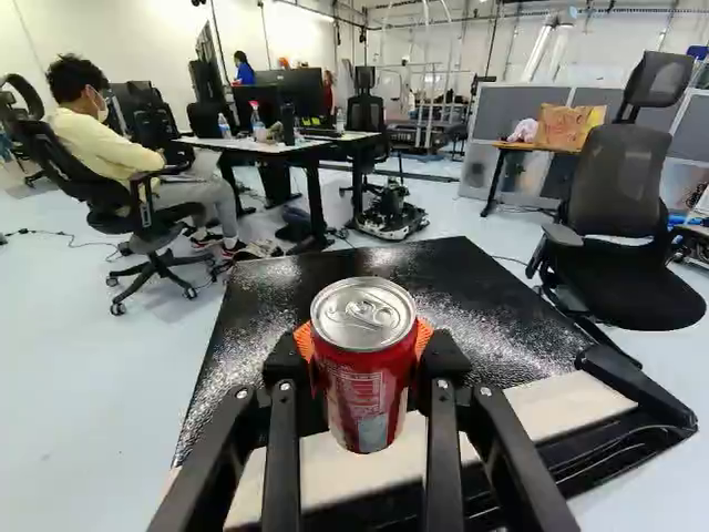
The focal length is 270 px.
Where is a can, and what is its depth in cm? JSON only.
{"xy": [362, 316], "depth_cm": 13.3}
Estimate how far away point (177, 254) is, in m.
2.119
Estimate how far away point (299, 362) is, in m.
0.132
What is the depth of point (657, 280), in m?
1.021
